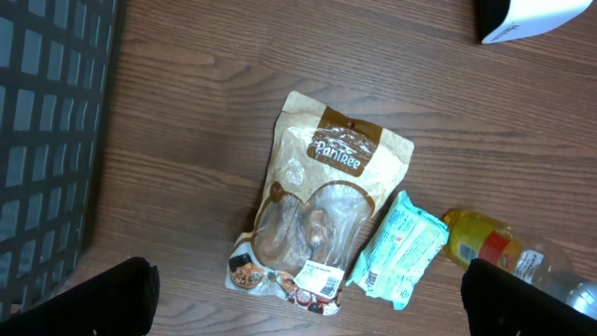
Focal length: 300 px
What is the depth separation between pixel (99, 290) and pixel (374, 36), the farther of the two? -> 0.269 m
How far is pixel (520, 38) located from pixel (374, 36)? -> 0.176 m
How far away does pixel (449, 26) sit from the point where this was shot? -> 0.345 m
